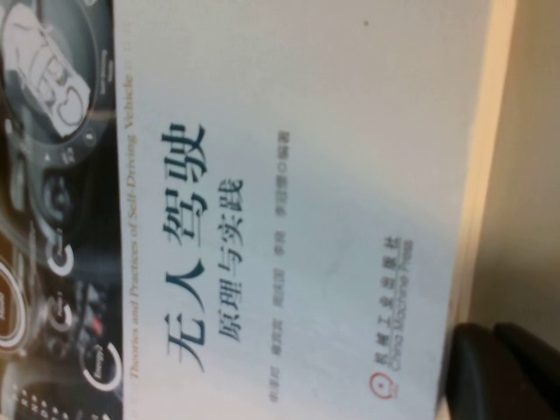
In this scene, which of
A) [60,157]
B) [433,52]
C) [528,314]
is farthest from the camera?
[60,157]

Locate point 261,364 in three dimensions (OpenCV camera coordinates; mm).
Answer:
(-3, 37, 131)

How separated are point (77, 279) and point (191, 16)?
87 mm

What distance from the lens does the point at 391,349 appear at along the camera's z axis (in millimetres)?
112

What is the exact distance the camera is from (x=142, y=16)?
13.0cm

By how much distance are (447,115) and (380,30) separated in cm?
2.1

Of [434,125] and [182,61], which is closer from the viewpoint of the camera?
[434,125]

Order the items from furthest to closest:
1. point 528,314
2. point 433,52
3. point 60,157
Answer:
point 60,157 > point 528,314 > point 433,52

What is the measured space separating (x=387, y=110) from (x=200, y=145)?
0.05 m

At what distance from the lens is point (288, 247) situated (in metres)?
0.12

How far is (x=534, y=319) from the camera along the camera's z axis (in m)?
0.12

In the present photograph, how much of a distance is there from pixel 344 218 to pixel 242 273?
0.102ft

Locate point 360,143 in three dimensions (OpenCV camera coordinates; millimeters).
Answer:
(18, -15, 107)

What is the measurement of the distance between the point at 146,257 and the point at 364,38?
0.266 ft

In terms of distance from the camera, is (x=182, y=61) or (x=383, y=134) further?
(x=182, y=61)

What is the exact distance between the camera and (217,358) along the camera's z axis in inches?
5.43

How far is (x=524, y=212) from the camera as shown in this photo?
12.1cm

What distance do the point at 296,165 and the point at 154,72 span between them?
4.5 cm

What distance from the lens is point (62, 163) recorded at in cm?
15.5

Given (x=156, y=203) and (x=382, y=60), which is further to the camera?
(x=156, y=203)

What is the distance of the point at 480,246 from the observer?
4.99 inches

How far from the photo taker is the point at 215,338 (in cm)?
13.7

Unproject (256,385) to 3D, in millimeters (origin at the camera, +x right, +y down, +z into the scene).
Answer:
(-4, 42, 133)
